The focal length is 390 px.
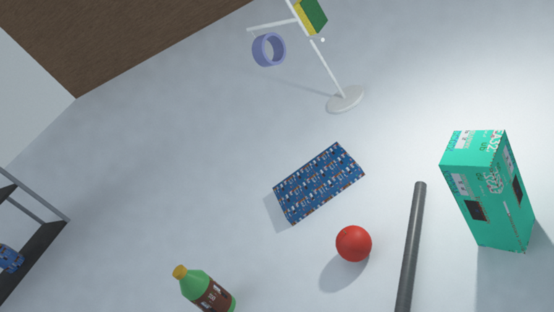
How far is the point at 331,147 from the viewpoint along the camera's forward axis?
3.576 feet

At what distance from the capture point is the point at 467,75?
1031 mm

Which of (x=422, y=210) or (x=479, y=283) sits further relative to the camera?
(x=422, y=210)

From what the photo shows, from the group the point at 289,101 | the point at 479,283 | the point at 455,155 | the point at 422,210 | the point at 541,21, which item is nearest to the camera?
the point at 455,155

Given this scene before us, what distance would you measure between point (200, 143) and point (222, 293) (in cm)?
93.5

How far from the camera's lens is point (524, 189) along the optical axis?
619 mm

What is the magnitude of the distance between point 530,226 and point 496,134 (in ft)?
0.659

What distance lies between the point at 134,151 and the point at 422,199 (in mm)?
1746

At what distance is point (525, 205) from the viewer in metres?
0.627

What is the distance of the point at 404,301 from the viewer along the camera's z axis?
662 millimetres

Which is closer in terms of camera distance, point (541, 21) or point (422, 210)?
point (422, 210)

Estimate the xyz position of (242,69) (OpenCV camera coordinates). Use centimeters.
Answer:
(-19.0, -47.3, 213.2)

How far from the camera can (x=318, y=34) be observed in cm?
185.9

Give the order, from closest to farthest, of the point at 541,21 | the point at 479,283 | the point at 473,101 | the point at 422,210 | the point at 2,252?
1. the point at 479,283
2. the point at 422,210
3. the point at 473,101
4. the point at 541,21
5. the point at 2,252

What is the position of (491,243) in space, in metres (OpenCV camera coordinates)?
(0.360, 0.147, 0.658)

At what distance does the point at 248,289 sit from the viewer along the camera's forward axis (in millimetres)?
922

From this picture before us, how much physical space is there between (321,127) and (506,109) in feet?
1.727

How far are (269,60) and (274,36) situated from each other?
78mm

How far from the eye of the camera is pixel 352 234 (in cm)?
77.4

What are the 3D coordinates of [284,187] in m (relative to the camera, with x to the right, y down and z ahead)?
(0.020, 0.086, 1.079)

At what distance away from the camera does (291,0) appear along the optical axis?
2.578 meters

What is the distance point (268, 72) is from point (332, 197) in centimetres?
103.7

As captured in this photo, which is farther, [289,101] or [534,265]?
[289,101]
